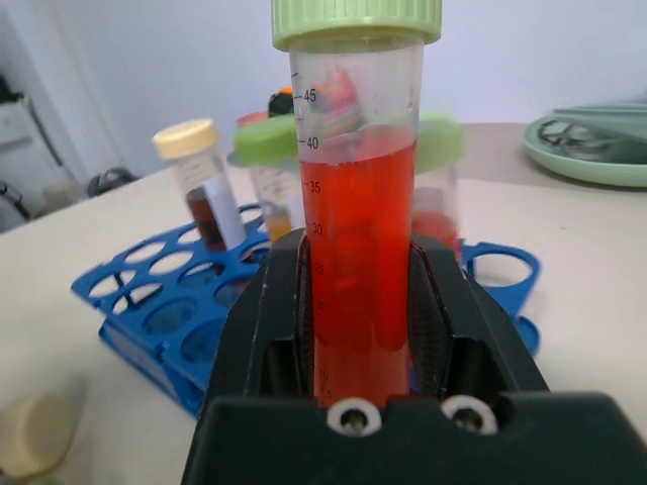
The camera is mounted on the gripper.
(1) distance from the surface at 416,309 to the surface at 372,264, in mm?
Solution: 14 mm.
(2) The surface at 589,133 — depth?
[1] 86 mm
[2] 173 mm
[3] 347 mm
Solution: 3
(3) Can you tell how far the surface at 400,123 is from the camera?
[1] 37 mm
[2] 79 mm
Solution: 2
